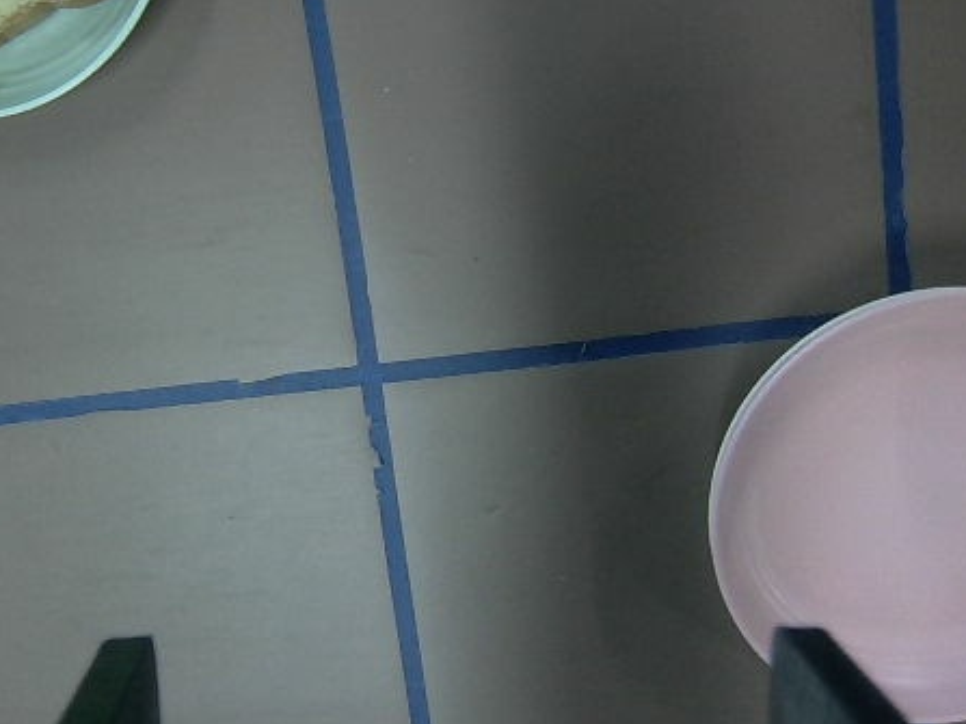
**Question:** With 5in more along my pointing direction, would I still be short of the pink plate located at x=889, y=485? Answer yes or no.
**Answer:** yes

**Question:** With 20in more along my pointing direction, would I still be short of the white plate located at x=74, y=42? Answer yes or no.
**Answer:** no

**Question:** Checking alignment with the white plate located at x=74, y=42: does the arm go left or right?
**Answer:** Left for the white plate located at x=74, y=42.

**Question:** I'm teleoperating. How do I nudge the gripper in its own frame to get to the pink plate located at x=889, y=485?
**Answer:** The gripper should go 0.215m right, 0.061m down and 0.289m forward.

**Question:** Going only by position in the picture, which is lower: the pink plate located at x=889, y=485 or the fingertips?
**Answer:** The fingertips are lower in the picture.

